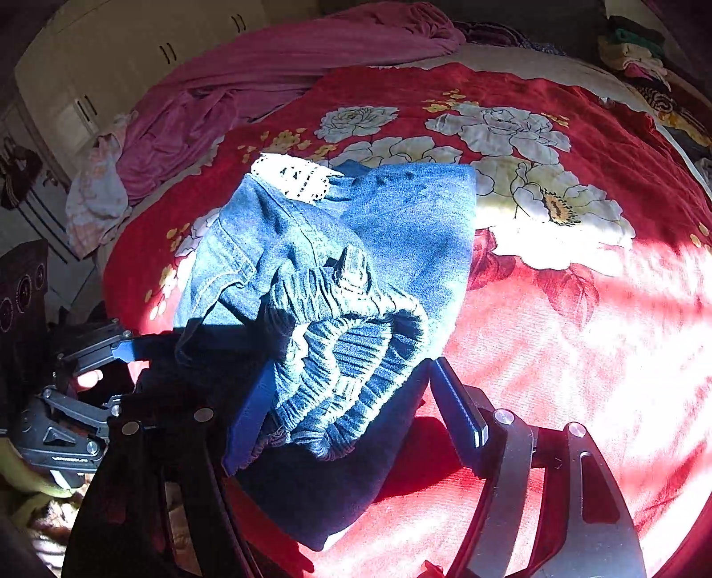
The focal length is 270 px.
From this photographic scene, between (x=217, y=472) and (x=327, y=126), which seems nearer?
(x=217, y=472)

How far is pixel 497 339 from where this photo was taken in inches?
4.76

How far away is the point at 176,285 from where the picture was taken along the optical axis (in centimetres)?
22.5

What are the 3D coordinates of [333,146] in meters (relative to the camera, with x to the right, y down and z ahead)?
(-0.023, -0.165, 0.278)

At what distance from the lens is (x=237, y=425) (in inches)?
2.69

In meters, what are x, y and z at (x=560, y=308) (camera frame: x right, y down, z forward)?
(0.111, 0.009, 0.116)

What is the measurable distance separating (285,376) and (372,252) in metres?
0.08

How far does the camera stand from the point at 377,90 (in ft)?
1.37

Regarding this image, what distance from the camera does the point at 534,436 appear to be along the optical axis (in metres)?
0.06

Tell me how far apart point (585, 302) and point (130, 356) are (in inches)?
11.42

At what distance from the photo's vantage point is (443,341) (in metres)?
0.12

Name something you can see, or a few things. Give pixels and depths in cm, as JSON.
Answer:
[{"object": "elastic waistband", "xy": [343, 355], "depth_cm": 11.0}]

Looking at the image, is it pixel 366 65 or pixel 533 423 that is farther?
pixel 366 65

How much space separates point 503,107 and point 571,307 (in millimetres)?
303

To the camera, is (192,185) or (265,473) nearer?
(265,473)

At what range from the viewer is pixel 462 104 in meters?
0.28

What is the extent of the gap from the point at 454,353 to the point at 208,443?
112 millimetres

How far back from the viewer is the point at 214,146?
40.4 cm
